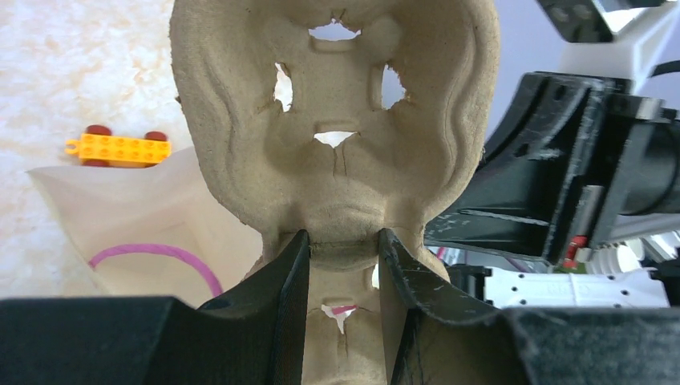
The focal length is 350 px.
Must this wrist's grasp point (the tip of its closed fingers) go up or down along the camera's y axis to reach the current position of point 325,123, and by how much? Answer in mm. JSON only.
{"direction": "up", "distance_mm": 49}

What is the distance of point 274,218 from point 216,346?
99mm

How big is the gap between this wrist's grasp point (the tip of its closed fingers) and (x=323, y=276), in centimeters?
2.2

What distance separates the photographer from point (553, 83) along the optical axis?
0.578 ft

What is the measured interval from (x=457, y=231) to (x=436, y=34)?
4.72 inches

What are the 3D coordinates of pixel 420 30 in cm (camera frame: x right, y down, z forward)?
(2.7, -5.8, 12.3)

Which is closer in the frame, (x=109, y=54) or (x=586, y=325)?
(x=586, y=325)

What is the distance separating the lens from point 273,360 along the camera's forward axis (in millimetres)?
67

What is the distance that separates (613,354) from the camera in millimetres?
30

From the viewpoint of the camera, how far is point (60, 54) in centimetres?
45.3

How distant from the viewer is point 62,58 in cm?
45.2

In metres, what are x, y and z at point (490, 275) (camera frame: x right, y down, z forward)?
(0.203, 0.117, 0.485)

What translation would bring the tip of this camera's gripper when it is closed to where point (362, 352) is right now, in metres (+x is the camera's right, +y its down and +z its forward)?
(0.008, 0.055, 0.012)

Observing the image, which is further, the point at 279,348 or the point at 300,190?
the point at 300,190

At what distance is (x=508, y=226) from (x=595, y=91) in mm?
82

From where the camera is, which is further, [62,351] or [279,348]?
[279,348]

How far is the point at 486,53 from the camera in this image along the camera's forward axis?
0.369ft

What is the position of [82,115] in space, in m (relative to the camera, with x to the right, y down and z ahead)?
(-0.338, -0.099, 0.441)

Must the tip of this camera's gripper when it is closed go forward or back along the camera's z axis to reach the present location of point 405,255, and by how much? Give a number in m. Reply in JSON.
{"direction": "back", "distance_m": 0.039}

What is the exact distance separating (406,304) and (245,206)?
0.273 feet

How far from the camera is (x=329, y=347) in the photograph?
0.535 ft

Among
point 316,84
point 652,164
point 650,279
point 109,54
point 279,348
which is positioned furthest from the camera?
point 109,54

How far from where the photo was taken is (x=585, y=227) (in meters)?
0.18

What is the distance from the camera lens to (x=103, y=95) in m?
0.46

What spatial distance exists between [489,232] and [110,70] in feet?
1.75

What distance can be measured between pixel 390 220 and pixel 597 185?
0.11 m

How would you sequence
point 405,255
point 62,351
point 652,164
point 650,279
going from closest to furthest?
1. point 62,351
2. point 405,255
3. point 652,164
4. point 650,279
